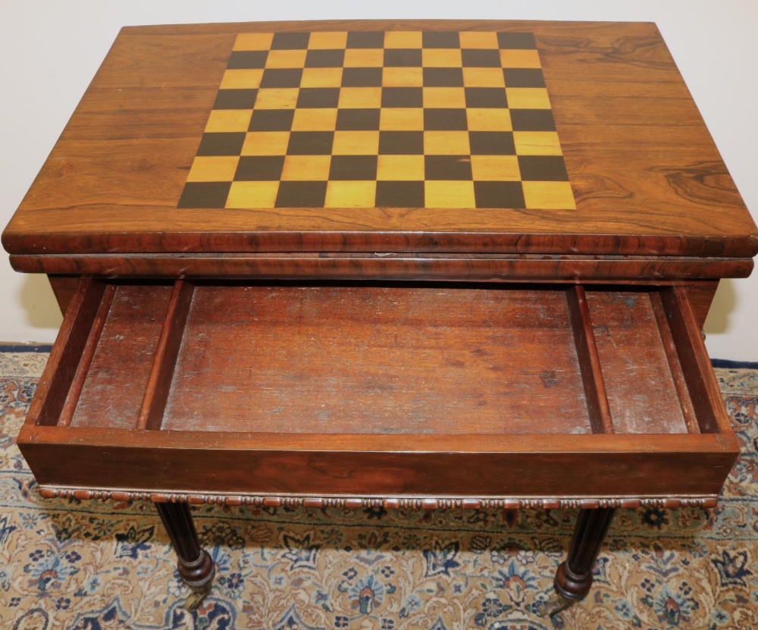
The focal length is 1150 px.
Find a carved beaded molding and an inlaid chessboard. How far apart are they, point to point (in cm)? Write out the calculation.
Carved beaded molding: pixel (380, 501), depth ≈ 108.1 cm
Inlaid chessboard: pixel (381, 125), depth ≈ 120.3 cm
Offset across the image ≈ 37.4 cm
Depth offset = 120.3 - 108.1 = 12.2 cm
Distance = √(offset across the image² + depth offset²) = √(37.4² + 12.2²) = 39.3 cm
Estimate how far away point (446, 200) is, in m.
1.106
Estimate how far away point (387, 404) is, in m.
1.138
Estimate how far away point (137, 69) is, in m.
1.294
